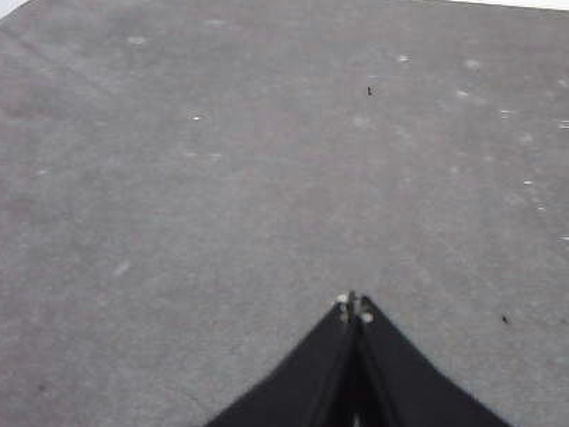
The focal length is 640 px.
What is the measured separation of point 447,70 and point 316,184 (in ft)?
0.75

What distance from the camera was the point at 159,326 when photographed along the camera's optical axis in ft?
0.95

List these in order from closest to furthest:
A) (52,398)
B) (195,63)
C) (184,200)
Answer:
(52,398) → (184,200) → (195,63)

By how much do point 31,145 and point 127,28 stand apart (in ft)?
0.73

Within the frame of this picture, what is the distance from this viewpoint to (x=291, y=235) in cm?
34.5

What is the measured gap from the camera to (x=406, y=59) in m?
0.57

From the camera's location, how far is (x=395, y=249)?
0.34 meters

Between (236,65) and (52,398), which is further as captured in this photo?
(236,65)

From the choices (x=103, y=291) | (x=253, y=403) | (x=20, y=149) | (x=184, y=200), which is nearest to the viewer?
(x=253, y=403)

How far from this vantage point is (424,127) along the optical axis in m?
0.46

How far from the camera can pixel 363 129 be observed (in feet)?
1.48

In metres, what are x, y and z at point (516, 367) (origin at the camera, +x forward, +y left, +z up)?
(0.269, -0.100, -0.066)

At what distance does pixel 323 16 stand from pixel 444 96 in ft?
0.69

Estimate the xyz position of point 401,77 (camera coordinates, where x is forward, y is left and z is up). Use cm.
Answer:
(53.2, -9.9, 11.6)

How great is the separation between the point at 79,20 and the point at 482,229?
0.44 meters

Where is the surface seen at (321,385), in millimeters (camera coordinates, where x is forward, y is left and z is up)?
(94, -5, -25)

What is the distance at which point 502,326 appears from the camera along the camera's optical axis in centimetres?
28.9

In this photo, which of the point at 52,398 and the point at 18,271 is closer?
the point at 52,398

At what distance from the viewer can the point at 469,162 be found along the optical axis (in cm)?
41.6

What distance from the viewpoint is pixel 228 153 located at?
417 mm

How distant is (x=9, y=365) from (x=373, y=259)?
16.9 centimetres

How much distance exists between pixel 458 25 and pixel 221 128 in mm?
331

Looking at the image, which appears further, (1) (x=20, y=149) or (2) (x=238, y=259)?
(1) (x=20, y=149)
